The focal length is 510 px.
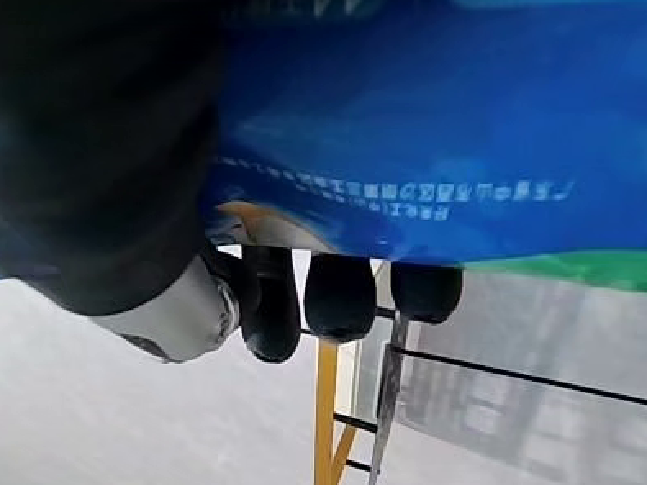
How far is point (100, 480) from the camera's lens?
0.821 metres

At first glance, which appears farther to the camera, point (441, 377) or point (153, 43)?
point (441, 377)

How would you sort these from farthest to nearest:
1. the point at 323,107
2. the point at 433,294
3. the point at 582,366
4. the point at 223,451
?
the point at 223,451 → the point at 582,366 → the point at 433,294 → the point at 323,107

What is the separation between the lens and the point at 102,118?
6.3 cm

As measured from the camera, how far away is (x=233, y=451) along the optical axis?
668 mm

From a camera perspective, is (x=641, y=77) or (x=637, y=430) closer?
(x=641, y=77)

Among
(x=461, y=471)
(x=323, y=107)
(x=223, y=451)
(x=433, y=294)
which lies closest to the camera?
(x=323, y=107)

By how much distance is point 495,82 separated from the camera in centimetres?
7.9

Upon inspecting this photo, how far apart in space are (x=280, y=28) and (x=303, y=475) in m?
0.653

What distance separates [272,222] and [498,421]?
47.5 centimetres

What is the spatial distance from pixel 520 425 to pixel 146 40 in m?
0.520

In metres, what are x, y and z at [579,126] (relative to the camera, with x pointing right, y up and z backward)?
(0.038, 0.017, -0.083)

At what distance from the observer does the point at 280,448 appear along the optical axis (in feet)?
2.078

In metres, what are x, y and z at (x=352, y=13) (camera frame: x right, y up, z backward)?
(0.004, 0.033, -0.080)

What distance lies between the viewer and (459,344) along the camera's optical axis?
0.474m

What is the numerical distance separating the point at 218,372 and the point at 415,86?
1.837 feet

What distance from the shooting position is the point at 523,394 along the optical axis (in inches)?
18.73

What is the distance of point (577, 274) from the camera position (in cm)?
9.5

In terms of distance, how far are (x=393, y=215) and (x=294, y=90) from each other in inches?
1.05

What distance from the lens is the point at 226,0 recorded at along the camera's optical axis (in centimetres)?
7.5

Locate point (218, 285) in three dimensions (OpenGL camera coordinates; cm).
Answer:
(-2.2, -0.9, -10.6)

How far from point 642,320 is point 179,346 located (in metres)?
0.404

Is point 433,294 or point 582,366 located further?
point 582,366
